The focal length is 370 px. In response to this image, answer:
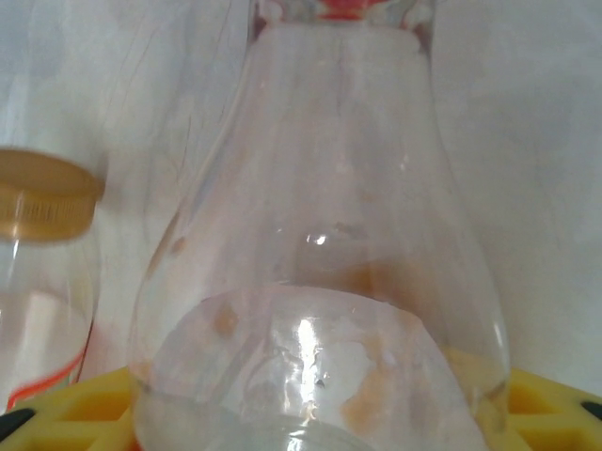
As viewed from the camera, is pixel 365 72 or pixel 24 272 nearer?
pixel 365 72

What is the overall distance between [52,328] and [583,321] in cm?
22.3

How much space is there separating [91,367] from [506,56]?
20.7 centimetres

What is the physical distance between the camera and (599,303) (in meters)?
0.079

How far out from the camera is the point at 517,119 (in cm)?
7.9

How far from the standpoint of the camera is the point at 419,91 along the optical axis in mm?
87

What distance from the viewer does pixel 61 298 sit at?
0.592ft

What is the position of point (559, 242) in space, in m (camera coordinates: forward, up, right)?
(0.080, -0.004, 0.057)

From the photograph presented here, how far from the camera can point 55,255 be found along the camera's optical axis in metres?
0.176

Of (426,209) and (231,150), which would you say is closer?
(426,209)

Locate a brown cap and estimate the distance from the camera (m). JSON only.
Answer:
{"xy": [42, 196], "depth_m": 0.115}

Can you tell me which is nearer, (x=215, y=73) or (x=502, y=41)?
(x=502, y=41)

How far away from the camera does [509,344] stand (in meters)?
0.089

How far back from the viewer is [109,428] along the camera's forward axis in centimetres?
5.7

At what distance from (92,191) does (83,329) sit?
3.27 inches

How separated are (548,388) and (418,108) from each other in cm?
6.4

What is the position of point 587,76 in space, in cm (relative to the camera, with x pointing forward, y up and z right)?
(7.2, 3.0, 5.7)

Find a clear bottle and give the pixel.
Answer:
[321,282]

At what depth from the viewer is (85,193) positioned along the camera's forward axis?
12.7 cm
